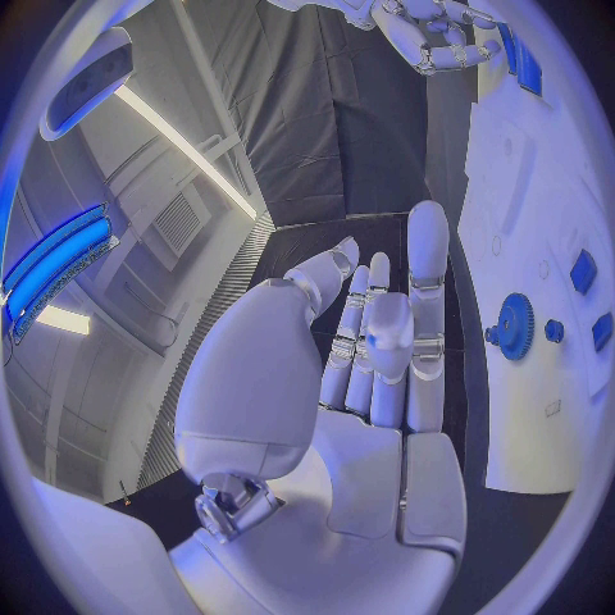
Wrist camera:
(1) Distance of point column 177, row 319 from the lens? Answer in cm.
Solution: 136.6
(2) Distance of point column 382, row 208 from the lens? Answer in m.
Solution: 1.106
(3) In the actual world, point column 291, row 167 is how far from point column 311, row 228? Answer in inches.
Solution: 16.5
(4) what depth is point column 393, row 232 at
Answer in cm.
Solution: 102.4
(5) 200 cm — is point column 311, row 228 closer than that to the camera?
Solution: yes
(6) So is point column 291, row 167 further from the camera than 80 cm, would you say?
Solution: yes
